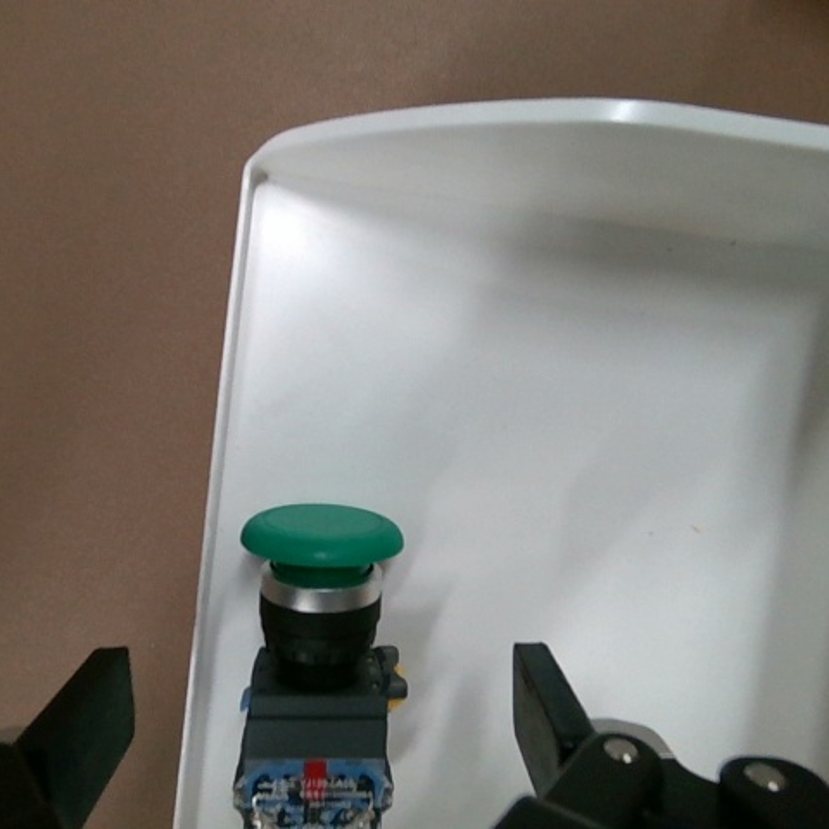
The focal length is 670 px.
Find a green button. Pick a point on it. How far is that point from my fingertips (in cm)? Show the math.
Where the fingertips would meet: at (322, 660), depth ≈ 16.4 cm
Green button: at (318, 544), depth ≈ 14.8 cm
Forward = object depth − fingertip depth = 14.8 − 16.4 = -1.6 cm
Right of the fingertips ≈ 0.0 cm
Down from the fingertips ≈ -3.2 cm
Distance = √(forward² + right² + down²) = √((-1.6)² + 0.0² + (-3.2)²) = 3.6 cm
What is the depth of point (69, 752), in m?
0.12
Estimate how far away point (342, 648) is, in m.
0.15
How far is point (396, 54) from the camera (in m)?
0.26
